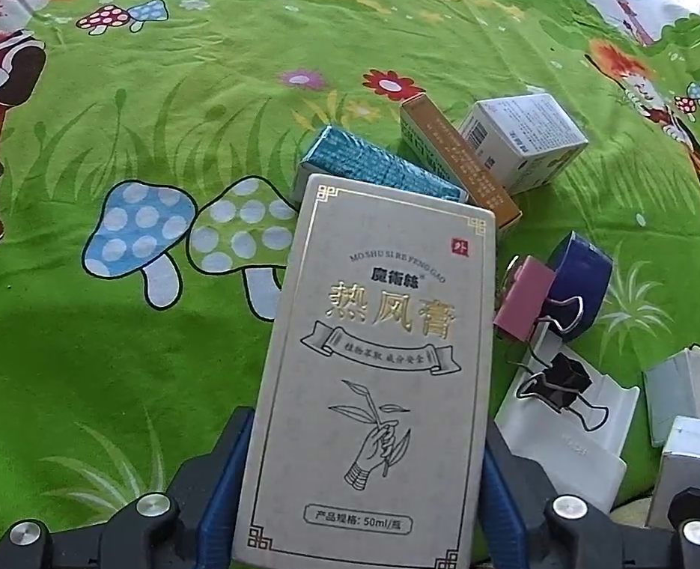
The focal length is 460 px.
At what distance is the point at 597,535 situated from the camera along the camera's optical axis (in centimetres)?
6.4

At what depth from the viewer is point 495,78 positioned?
304 millimetres

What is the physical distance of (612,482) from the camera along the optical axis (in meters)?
0.152

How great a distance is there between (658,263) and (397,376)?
0.843 ft

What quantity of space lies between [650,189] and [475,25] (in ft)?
0.652

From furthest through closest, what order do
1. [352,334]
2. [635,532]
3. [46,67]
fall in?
[46,67], [352,334], [635,532]

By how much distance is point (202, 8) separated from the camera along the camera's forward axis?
26.4cm

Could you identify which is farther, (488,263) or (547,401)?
(547,401)

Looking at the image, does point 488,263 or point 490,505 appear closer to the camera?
point 490,505

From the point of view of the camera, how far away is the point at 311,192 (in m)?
0.115

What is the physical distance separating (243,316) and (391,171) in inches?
3.31

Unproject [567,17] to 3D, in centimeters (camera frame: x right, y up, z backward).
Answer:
(24.7, 30.9, -42.4)

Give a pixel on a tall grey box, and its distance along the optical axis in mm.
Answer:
(382,361), 100 mm

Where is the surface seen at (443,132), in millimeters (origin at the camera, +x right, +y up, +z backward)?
(44, 72, -208)

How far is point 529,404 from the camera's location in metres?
0.161

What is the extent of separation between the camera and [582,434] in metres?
0.161

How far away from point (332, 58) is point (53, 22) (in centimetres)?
19.6

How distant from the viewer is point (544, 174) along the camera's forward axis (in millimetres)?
238
